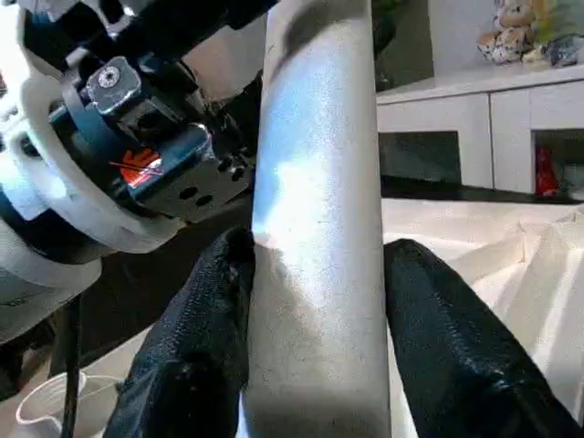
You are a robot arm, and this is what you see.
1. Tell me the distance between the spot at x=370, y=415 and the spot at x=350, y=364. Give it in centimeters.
It comes to 1.3 centimetres.
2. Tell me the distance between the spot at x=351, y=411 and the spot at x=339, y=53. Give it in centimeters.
It comes to 10.5 centimetres.
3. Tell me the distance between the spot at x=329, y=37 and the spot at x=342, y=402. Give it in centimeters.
It comes to 10.9 centimetres.
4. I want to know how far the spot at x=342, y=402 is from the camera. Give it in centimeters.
Approximately 8.5 centimetres.
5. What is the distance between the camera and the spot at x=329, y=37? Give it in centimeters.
Maybe 11.9 centimetres.
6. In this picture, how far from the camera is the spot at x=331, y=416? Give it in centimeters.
Roughly 8.4 centimetres from the viewpoint.
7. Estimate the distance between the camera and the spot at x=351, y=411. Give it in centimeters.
Maybe 8.5 centimetres.
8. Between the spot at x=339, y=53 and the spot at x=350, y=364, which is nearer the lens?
Going with the spot at x=350, y=364.
